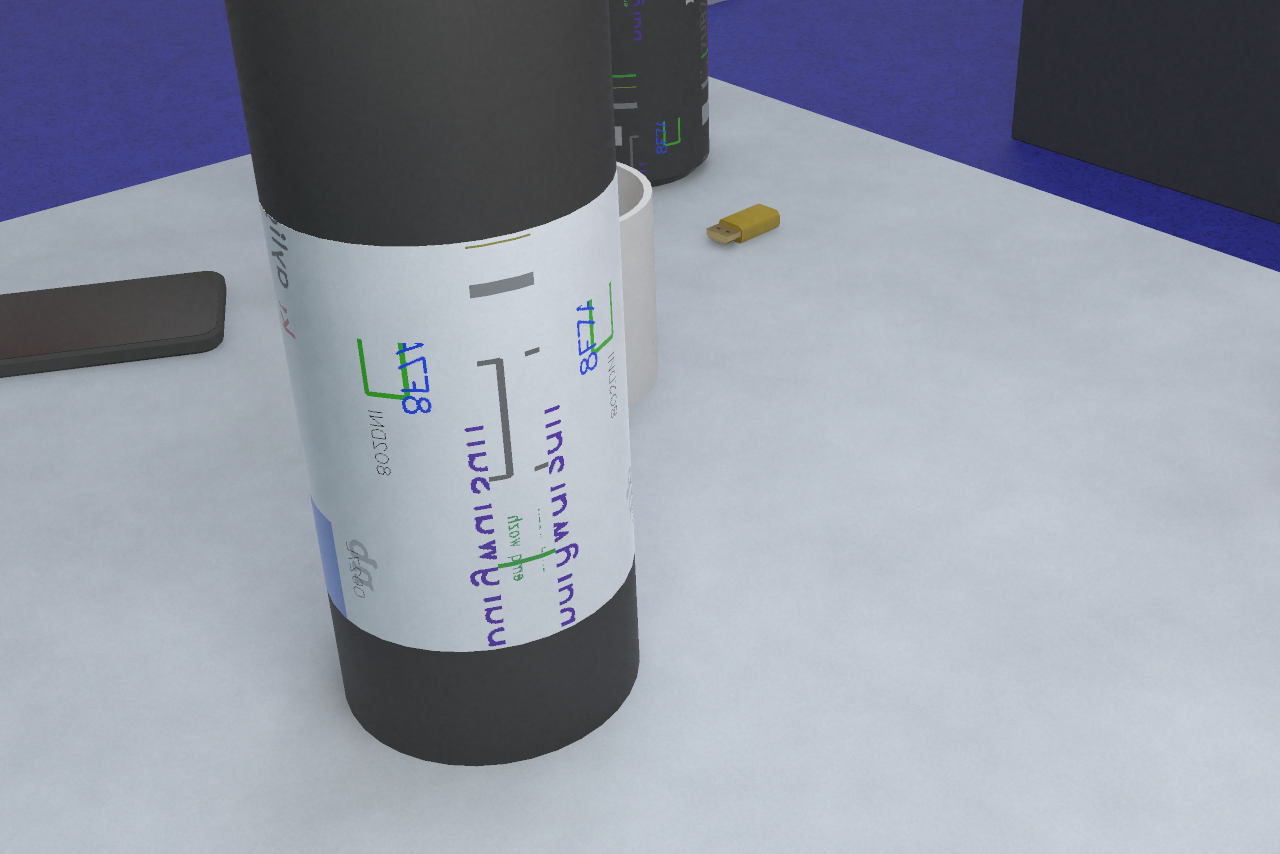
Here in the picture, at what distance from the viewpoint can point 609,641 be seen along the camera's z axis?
42.4 centimetres

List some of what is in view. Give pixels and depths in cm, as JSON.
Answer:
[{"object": "plug", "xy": [745, 224], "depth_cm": 71.2}]

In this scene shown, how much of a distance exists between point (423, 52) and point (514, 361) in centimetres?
7.7

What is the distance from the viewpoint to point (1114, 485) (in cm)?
52.9

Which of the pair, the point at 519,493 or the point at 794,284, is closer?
the point at 519,493

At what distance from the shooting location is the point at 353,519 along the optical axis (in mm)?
389

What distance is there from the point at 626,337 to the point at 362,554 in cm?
20.1

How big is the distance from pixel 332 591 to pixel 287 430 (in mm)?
177

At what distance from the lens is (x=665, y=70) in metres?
0.745

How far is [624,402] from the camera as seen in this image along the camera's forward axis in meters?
0.404

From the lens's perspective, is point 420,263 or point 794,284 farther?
point 794,284

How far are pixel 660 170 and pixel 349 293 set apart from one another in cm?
43.6

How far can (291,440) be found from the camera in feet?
1.888

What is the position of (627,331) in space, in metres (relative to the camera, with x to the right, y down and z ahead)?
(-0.005, -0.036, 0.571)

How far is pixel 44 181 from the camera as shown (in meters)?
2.672

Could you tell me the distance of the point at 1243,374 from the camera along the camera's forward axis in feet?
1.942

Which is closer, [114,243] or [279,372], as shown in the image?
[279,372]

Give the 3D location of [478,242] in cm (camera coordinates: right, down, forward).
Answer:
(-3.6, -4.1, 34.4)
